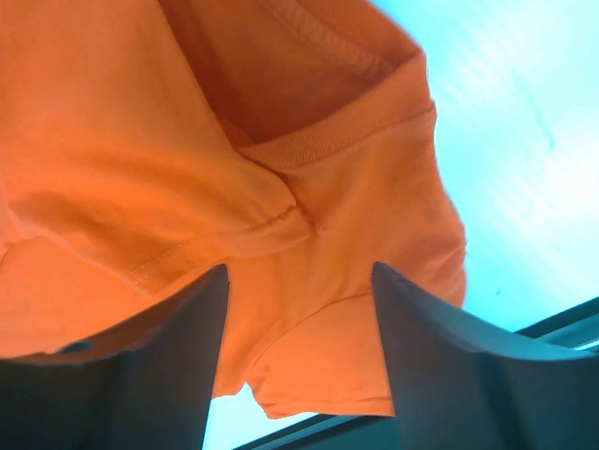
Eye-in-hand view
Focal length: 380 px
Query: Need depth of the surface at (74, 62) from the camera. A rough figure will do. Tell me briefly.
Result: About 162 mm from the camera.
Query: Which sits in front relative to the camera, the surface at (206, 127) or the surface at (391, 371)? Answer in a sentence.
Result: The closer one is the surface at (391, 371).
Query: The surface at (206, 127) from the surface at (391, 371), distance? A rough figure will do. Tell me briefly.
Result: approx 125 mm
